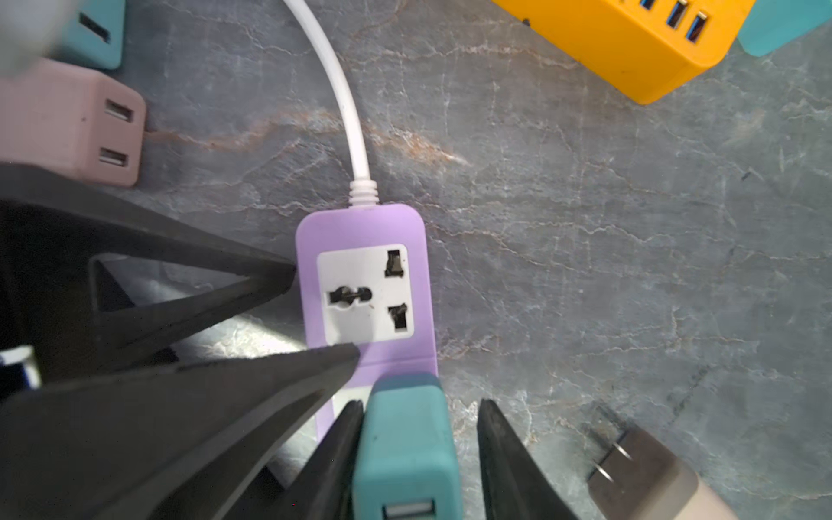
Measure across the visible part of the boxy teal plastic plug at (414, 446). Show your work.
Actual span ≈ 2.4 cm
Opposite edges: (358, 446), (454, 446)
Span in the image = 454 - 358 = 96 px
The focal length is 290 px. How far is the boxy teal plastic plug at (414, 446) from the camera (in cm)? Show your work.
Distance from the camera = focal length × actual span / span in the image = 290 × 2.4 / 96 = 7.2 cm
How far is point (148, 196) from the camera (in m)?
0.14
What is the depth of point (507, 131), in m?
0.14
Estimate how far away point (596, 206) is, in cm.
14.5
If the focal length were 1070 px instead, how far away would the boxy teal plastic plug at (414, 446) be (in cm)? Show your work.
Distance from the camera = focal length × actual span / span in the image = 1070 × 2.4 / 96 = 26.8 cm
